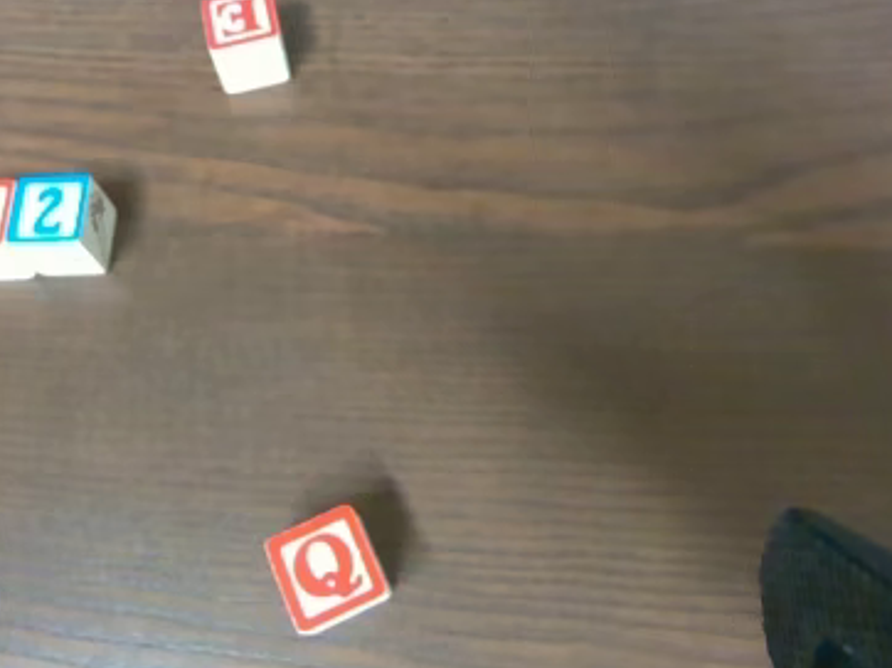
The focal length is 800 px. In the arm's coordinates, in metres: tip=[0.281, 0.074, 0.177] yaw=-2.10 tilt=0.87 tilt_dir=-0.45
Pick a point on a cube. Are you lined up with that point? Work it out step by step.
Cube: at (240, 11)
Spot straight below the gripper: (416, 627)
Error right in the picture ≈ -0.066 m
Error up in the picture ≈ 0.235 m
Picture right, in the arm's axes = (cos(yaw), sin(yaw)) = (cos(-2.10), sin(-2.10)) = (-0.505, -0.863)
Picture up, in the arm's axes = (-sin(yaw), cos(yaw)) = (0.863, -0.505)
Move = error right × picture right + error up × picture up = -0.066 × (-0.505, -0.863) + 0.235 × (0.863, -0.505) = (0.236, -0.062) m
Target = tip + move = (0.281, 0.074) + (0.236, -0.062) = (0.517, 0.012) m
Distance to move = √(0.236² + (-0.062)²) = 0.244 m
Lined up (within 0.02 m)? 0.244 ≥ 0.02, so no
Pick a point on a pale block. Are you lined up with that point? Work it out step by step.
Pale block: at (65, 215)
Spot straight below the gripper: (416, 627)
Error right in the picture ≈ -0.128 m
Error up in the picture ≈ 0.141 m
Picture right, in the arm's axes = (cos(yaw), sin(yaw)) = (cos(-2.10), sin(-2.10)) = (-0.505, -0.863)
Picture up, in the arm's axes = (-sin(yaw), cos(yaw)) = (0.863, -0.505)
Move = error right × picture right + error up × picture up = -0.128 × (-0.505, -0.863) + 0.141 × (0.863, -0.505) = (0.186, 0.039) m
Target = tip + move = (0.281, 0.074) + (0.186, 0.039) = (0.467, 0.113) m
Distance to move = √(0.186² + 0.039²) = 0.190 m
Lined up (within 0.02 m)? 0.190 ≥ 0.02, so no
